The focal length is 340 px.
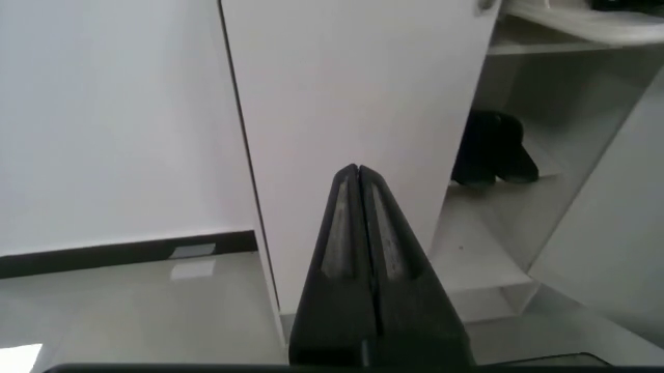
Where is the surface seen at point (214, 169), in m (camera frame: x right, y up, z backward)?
(-0.257, 0.047, -0.740)

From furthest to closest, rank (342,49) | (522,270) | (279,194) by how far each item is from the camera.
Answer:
1. (522,270)
2. (279,194)
3. (342,49)

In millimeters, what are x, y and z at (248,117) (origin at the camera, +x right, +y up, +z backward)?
(-102, 90, -415)

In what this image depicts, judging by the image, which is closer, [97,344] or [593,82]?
[593,82]

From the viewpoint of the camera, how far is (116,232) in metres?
0.819

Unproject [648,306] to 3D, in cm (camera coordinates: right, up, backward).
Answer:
(52.1, -19.0, -55.0)

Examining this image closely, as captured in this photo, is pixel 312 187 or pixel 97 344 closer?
pixel 312 187

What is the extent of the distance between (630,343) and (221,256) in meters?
0.978

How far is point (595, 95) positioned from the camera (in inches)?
20.11

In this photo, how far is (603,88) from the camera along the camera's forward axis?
0.496 metres

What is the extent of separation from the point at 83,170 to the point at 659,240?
103.2 centimetres

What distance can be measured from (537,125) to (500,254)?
278mm

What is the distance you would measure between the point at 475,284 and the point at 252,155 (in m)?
0.514

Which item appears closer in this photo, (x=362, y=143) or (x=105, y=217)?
(x=362, y=143)

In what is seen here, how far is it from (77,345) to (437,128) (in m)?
0.857

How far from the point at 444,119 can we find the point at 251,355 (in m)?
0.610

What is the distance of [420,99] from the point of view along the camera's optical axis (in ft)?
1.381

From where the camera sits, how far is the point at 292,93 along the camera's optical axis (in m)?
0.399

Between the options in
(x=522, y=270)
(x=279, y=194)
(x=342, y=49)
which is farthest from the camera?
(x=522, y=270)

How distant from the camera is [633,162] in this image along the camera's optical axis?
48.2 centimetres

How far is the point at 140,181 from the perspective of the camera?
2.410 ft

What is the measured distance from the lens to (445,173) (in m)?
0.507

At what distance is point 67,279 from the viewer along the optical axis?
84.1cm
